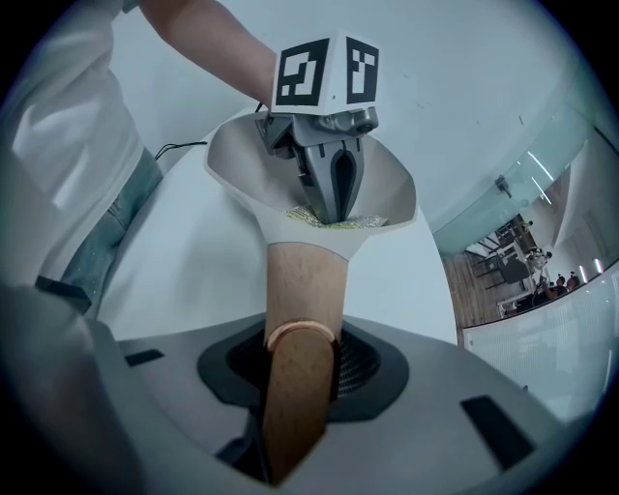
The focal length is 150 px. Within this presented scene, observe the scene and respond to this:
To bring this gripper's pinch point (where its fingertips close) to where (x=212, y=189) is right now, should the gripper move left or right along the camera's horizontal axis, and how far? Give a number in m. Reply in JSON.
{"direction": "left", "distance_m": 0.152}

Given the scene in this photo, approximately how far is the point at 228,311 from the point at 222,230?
0.103 m

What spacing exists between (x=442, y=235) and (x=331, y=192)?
1.398 meters

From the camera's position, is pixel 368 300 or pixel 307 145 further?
pixel 368 300

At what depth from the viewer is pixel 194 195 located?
195 mm

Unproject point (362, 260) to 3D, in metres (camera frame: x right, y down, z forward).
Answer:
(0.076, 0.023, 0.200)

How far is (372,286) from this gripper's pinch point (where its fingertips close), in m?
0.121

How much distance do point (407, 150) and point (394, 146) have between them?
0.273 feet

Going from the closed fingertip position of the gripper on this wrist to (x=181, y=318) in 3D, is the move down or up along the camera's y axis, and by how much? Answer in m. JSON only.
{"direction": "down", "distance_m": 0.028}

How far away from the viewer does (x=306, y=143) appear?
0.392 feet

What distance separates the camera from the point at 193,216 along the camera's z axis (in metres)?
0.178

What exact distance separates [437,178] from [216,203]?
1122 millimetres

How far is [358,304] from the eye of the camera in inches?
6.67

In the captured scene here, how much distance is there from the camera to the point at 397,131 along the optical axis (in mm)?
524

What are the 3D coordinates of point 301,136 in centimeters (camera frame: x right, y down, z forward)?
(-0.7, -9.6, 11.4)

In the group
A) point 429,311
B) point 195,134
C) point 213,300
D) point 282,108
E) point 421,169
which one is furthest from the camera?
point 421,169

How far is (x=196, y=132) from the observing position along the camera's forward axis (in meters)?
0.499

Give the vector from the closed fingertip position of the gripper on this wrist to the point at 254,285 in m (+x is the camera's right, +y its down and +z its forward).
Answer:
(-0.052, -0.007, 0.046)

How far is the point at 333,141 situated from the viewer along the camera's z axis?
0.134 metres

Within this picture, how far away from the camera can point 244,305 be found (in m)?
0.140

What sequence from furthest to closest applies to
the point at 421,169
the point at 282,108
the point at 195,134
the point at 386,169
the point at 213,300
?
the point at 421,169, the point at 195,134, the point at 386,169, the point at 213,300, the point at 282,108

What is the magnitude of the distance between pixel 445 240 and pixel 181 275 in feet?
5.575

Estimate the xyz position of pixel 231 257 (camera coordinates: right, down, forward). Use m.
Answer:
(-0.092, 0.016, 0.162)

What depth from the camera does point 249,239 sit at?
178 mm

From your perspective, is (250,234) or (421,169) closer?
(250,234)

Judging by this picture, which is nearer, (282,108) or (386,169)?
(282,108)
